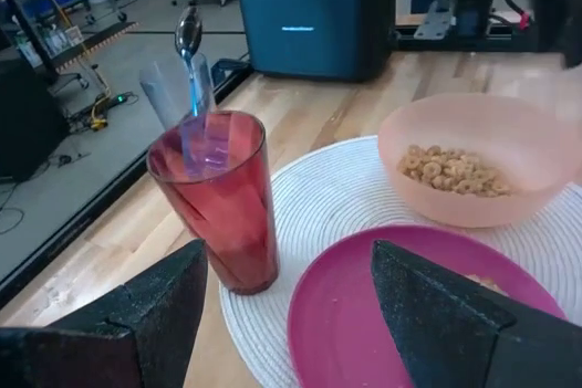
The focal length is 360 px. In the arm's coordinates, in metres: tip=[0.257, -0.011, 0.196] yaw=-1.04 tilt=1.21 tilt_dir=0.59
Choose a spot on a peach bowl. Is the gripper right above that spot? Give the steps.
Peach bowl: pixel (478, 156)
Going straight down, the gripper lands: below the image
Gap right in the image ≈ 0.214 m
Gap up in the image ≈ 0.264 m
Image right, in the arm's axes = (cos(yaw), sin(yaw)) = (cos(-1.04), sin(-1.04)) = (0.506, -0.862)
Image up, in the arm's axes = (-sin(yaw), cos(yaw)) = (0.862, 0.506)
Move = gap right × image right + gap up × image up = 0.214 × (0.506, -0.862) + 0.264 × (0.862, 0.506) = (0.336, -0.051) m
Goal = tip + move = (0.257, -0.011) + (0.336, -0.051) = (0.593, -0.062) m
Length of the move = √(0.336² + (-0.051)²) = 0.340 m
Lined up (within 0.02 m)? 0.340 ≥ 0.02, so no
